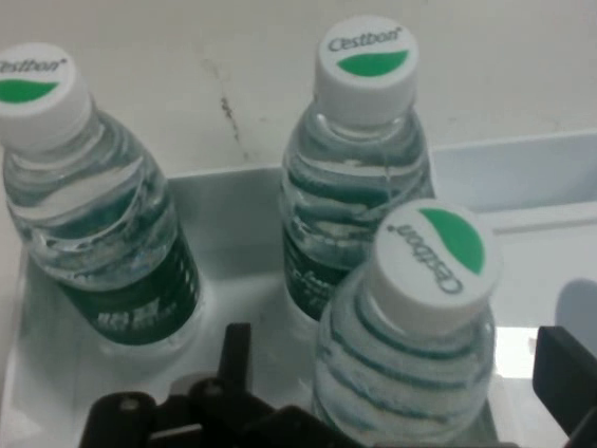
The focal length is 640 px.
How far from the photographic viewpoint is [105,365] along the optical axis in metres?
0.34

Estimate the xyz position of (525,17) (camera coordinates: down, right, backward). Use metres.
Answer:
(-0.149, 0.163, -0.468)

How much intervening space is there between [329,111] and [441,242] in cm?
6.5

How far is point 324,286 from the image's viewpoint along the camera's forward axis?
0.918 ft

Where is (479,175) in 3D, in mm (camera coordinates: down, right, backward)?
(-25, 95, -339)

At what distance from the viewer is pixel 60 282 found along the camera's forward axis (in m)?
0.26

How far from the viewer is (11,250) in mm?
383

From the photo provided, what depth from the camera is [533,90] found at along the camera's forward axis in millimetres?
434

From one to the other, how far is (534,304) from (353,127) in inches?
4.93

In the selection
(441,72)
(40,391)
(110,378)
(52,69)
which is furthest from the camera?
(441,72)

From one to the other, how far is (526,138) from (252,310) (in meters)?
0.17

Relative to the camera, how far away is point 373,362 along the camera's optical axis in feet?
0.62

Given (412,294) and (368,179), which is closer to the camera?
(412,294)

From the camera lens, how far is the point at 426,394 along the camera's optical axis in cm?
19.2

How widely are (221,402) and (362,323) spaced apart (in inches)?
2.64

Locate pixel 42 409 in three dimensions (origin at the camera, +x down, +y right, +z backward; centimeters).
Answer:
(8.4, -11.6, -28.9)

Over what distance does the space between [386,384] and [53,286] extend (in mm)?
184

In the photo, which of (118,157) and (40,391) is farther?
(40,391)

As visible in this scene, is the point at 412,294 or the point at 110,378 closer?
the point at 412,294

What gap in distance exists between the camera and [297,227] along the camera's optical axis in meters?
0.26

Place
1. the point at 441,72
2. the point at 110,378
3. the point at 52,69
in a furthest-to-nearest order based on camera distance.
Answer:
1. the point at 441,72
2. the point at 110,378
3. the point at 52,69

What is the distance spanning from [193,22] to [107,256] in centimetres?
28.1

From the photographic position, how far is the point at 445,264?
159 mm
